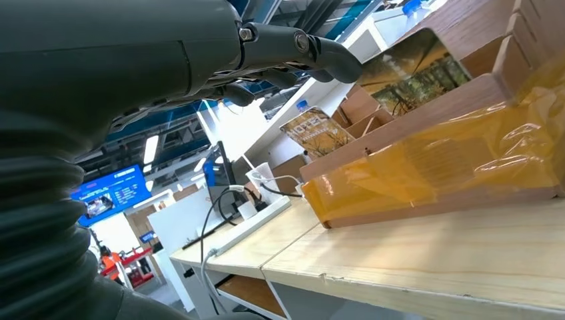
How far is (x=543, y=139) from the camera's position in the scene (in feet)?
0.44

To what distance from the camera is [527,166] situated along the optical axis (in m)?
0.14

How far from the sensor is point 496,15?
20.1 centimetres

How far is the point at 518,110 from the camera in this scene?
0.446 feet

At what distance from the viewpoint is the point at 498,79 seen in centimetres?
13.5

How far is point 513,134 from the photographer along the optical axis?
0.14 m
